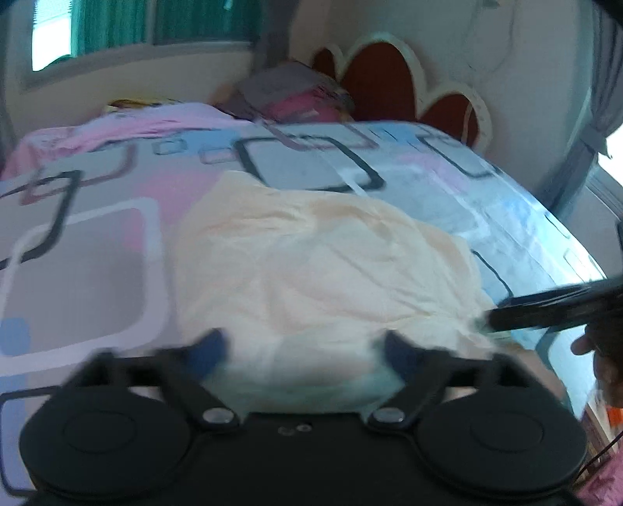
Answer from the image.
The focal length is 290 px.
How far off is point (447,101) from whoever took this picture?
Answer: ~3.6 feet
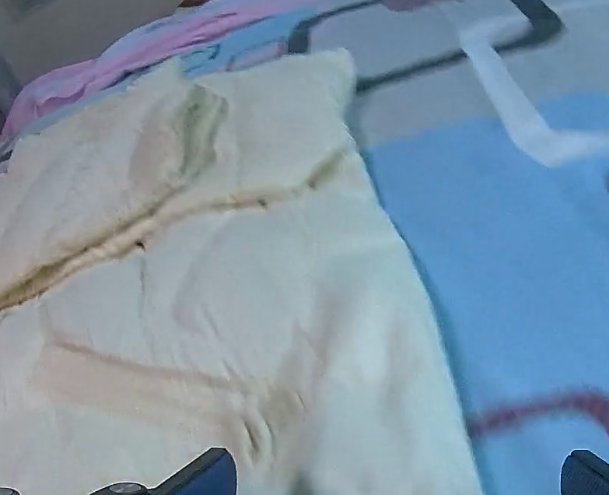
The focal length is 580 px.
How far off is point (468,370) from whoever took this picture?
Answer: ~0.7 feet
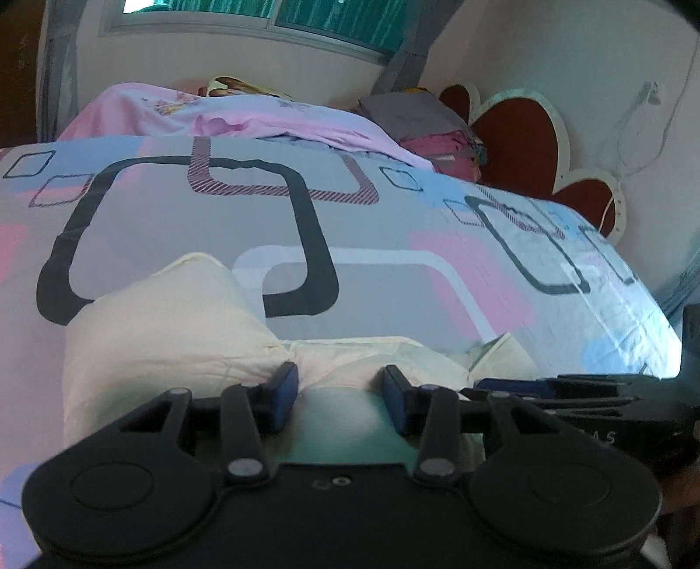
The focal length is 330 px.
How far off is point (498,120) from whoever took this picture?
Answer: ~4.8 feet
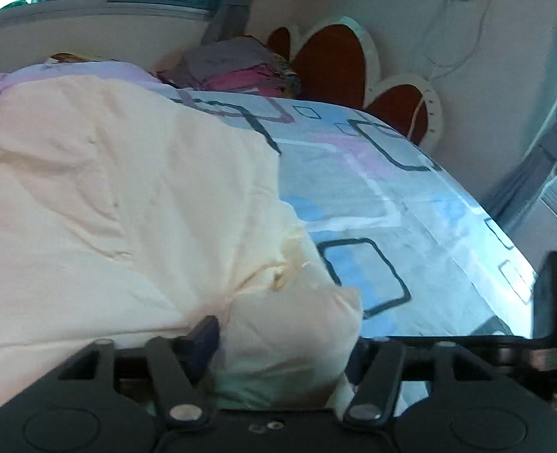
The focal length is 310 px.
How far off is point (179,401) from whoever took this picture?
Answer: ~0.2 feet
